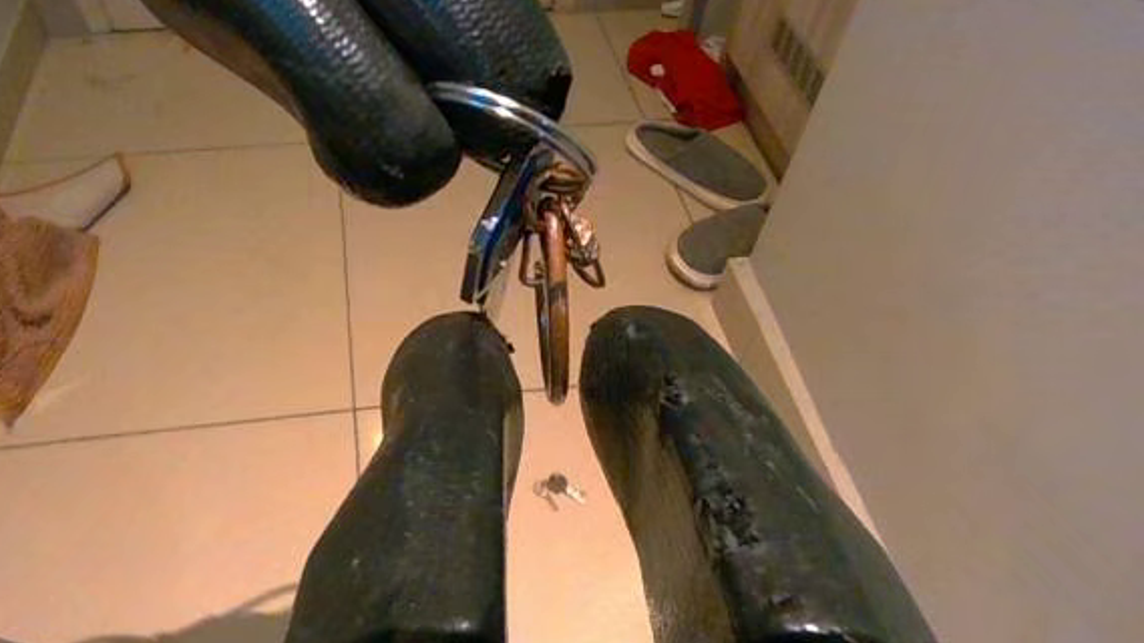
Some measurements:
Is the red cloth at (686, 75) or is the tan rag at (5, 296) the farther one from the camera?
red cloth
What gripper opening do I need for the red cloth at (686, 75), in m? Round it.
0.10
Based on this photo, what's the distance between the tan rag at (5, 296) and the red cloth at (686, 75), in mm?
1021
